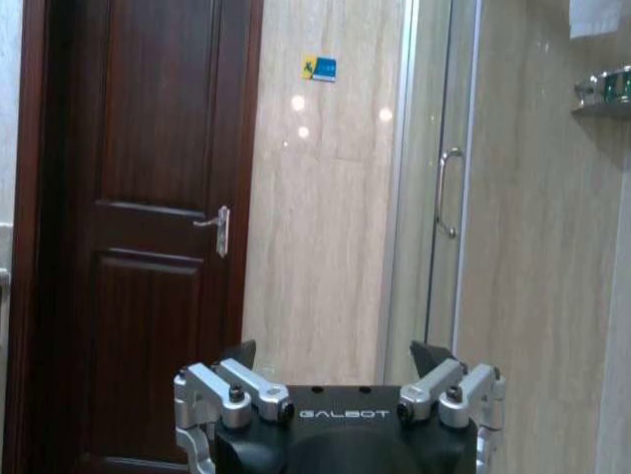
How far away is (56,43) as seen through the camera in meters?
1.171

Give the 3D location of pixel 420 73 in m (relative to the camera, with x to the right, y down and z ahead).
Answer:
(0.374, -0.440, 1.166)

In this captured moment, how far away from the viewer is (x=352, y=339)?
117.1cm

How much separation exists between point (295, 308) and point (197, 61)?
2.646 feet

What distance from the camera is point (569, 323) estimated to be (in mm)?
1210

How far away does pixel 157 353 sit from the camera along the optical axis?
1248 millimetres

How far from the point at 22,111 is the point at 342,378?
132.1cm

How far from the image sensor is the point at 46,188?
3.798 feet

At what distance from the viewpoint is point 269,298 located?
116.5cm

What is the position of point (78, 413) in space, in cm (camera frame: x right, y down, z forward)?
(-91.8, 51.2, 123.4)

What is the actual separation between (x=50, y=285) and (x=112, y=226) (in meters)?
0.266

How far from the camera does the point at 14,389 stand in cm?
111.4

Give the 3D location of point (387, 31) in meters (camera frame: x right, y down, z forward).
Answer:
(0.261, -0.565, 1.193)

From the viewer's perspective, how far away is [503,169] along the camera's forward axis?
3.980ft

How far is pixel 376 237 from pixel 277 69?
579 millimetres

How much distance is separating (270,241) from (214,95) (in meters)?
0.491

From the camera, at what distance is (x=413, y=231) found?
116.0 cm

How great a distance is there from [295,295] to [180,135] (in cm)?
64.5
